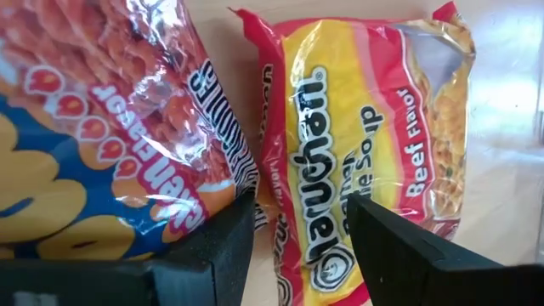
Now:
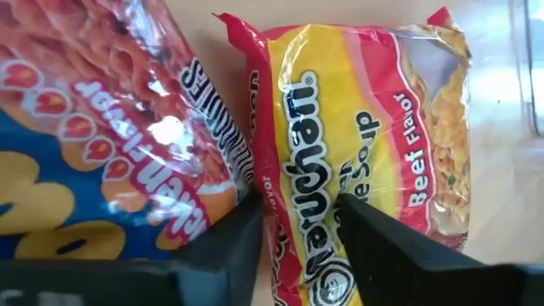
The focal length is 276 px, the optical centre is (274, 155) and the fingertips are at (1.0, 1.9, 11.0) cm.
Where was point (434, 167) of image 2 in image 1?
[433, 160]
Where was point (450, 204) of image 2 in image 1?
[444, 192]
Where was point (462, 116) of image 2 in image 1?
[462, 111]
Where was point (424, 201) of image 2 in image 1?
[422, 190]
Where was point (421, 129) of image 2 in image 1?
[422, 123]
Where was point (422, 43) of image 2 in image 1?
[428, 40]
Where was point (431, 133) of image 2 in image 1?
[431, 127]
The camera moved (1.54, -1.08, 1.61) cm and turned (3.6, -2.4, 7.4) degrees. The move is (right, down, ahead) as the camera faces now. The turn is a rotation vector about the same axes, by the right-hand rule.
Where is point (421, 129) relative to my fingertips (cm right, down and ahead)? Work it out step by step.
In image 1: (422, 123)
Lens distortion: small, but the parallax is too slight for a reliable depth
Estimated depth ≈ 13.3 cm
Right of the camera = (x - centre x) * depth / focal length = (421 - 274) * 13.3 / 276 = 7.1 cm
Down from the camera = (y - centre y) * depth / focal length = (129 - 155) * 13.3 / 276 = -1.3 cm
Offset = (right, down, depth) - fingertips = (7.1, -1.3, 13.3) - (1.0, 1.9, 11.0) = (6.1, -3.2, 2.3) cm
If I closed now, would that point be between the fingertips? no
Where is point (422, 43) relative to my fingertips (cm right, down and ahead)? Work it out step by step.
In image 1: (428, 40)
Lens distortion: small
Without the rotation = (428, 40) rotated by (-3.6, 2.4, -7.4) degrees = (424, 38)
Parallax in y = 38 - 43 = -5 px, too small to triangulate
Estimated depth ≈ 13.1 cm
Right of the camera = (x - centre x) * depth / focal length = (422 - 274) * 13.1 / 276 = 7.0 cm
Down from the camera = (y - centre y) * depth / focal length = (43 - 155) * 13.1 / 276 = -5.3 cm
Offset = (right, down, depth) - fingertips = (7.0, -5.3, 13.1) - (1.0, 1.9, 11.0) = (6.0, -7.2, 2.1) cm
If I closed now, would that point be between the fingertips? no
